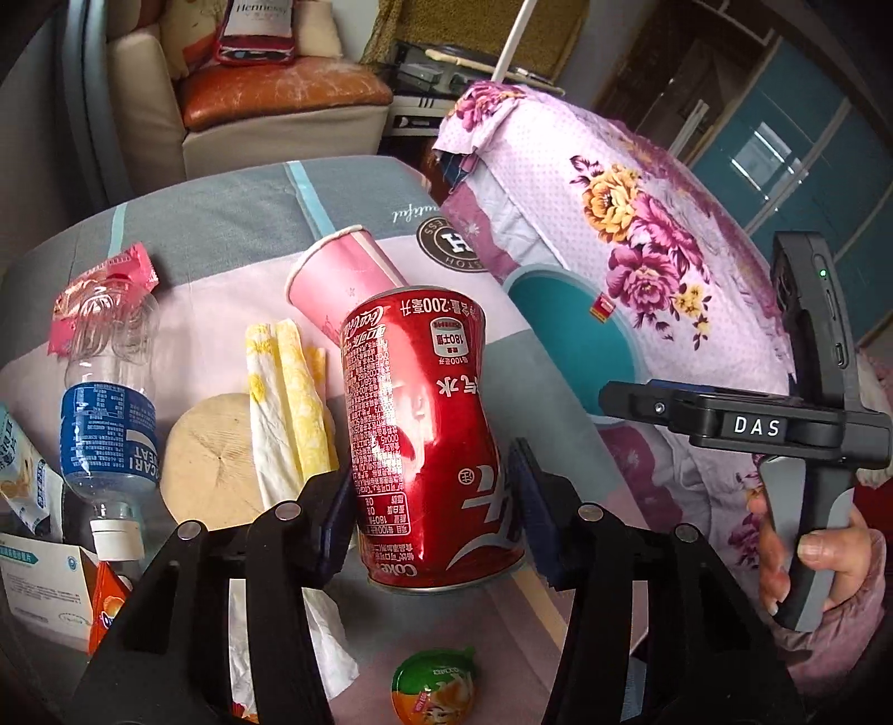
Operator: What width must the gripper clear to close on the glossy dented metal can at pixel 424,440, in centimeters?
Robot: I'd say 4.2 cm.
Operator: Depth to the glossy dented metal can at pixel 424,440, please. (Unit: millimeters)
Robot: Around 90 mm.
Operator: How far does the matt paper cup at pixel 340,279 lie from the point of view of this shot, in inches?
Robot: Its depth is about 7.3 in.
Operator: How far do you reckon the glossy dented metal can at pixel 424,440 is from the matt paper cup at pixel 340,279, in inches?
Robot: Straight line: 5.1 in.
